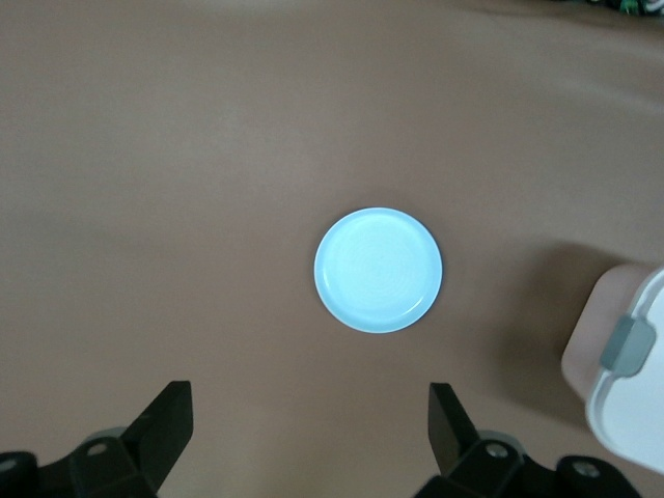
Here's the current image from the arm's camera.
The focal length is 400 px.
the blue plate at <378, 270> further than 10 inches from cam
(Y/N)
Y
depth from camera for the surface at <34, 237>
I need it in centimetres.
66.7 centimetres
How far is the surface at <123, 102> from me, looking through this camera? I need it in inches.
24.6 inches
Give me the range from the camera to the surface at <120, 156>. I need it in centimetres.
63.5 centimetres
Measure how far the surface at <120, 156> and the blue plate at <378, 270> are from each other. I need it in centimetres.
44.4 centimetres
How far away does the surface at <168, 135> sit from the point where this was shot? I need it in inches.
24.5 inches
